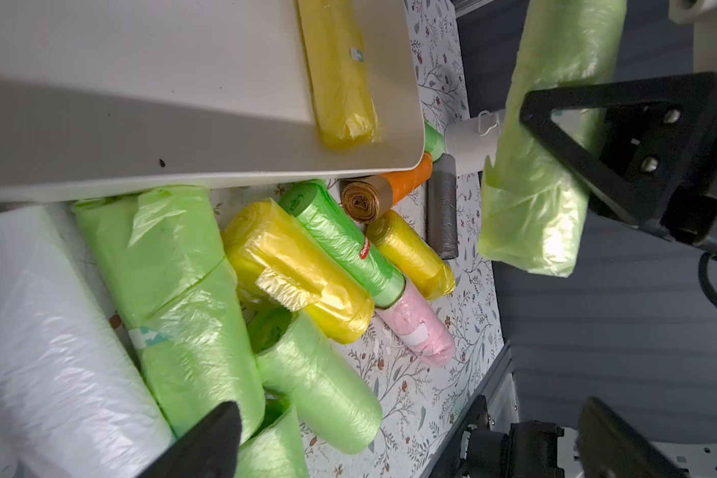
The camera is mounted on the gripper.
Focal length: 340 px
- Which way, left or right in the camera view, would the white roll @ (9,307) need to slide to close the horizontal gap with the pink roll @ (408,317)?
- Right.
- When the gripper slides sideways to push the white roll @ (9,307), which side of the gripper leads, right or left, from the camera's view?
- Left.
